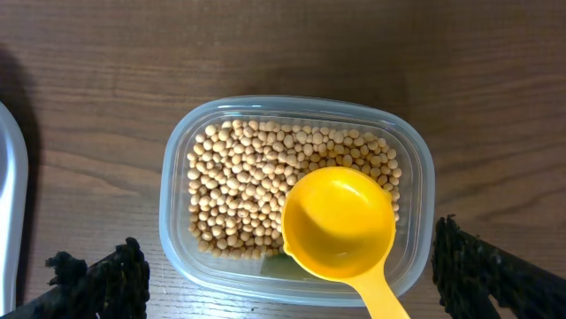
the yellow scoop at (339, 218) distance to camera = 0.18 meters.
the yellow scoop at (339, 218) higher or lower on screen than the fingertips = Higher.
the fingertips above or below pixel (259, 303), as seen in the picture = Above.
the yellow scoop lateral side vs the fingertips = Right.
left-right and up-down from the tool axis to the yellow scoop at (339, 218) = 0.04 meters to the right; 0.04 meters down.
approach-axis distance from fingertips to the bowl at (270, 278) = 0.06 meters.
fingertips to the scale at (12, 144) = 0.26 meters.
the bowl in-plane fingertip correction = 0.01 meters to the left; 0.07 meters down.
